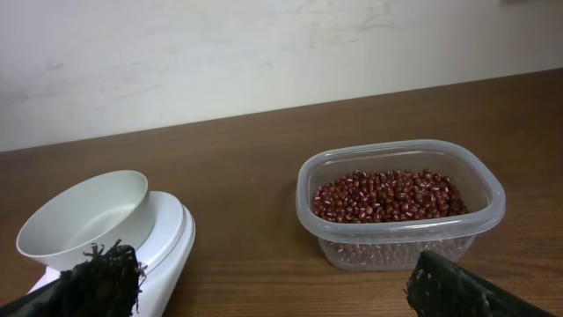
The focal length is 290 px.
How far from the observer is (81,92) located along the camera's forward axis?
24.69 inches

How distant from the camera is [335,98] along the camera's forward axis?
23.47 inches

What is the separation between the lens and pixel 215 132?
579 millimetres

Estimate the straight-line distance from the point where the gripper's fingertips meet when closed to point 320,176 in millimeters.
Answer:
209

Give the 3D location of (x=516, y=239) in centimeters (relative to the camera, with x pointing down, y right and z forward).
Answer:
(7.4, 21.8, 25.9)

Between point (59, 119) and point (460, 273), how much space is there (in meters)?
0.827

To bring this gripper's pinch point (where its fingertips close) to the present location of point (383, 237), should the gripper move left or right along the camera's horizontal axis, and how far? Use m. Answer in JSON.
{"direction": "right", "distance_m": 0.076}

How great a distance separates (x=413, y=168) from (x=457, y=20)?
37.6 cm

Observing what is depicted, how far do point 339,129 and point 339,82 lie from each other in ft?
0.437

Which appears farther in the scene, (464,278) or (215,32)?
(215,32)

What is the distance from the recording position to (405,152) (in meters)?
0.289

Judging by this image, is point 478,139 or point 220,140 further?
point 220,140

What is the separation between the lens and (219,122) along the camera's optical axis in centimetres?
61.6

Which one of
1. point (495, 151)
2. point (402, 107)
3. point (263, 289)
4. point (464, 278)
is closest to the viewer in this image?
point (464, 278)

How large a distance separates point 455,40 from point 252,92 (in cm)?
39.7

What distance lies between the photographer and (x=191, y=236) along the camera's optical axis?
31.0cm

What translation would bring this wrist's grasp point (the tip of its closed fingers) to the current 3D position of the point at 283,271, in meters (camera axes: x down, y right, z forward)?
(0.075, 0.005, 0.181)

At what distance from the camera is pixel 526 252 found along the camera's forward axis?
24.7cm

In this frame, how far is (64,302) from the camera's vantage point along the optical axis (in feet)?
0.214

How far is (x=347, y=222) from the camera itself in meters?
0.251

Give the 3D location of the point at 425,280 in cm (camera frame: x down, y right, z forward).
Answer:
(3.8, 4.6, 8.9)

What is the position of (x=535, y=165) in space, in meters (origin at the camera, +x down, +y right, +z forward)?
(0.008, 0.302, 0.334)

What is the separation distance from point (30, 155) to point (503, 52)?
102.8cm

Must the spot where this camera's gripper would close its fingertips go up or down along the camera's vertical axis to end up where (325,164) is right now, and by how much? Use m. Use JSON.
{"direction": "up", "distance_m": 0.029}

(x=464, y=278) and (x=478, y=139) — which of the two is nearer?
(x=464, y=278)

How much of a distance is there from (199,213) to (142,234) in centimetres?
9.8

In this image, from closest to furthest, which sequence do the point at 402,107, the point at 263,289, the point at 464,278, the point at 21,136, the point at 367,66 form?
1. the point at 464,278
2. the point at 263,289
3. the point at 402,107
4. the point at 367,66
5. the point at 21,136
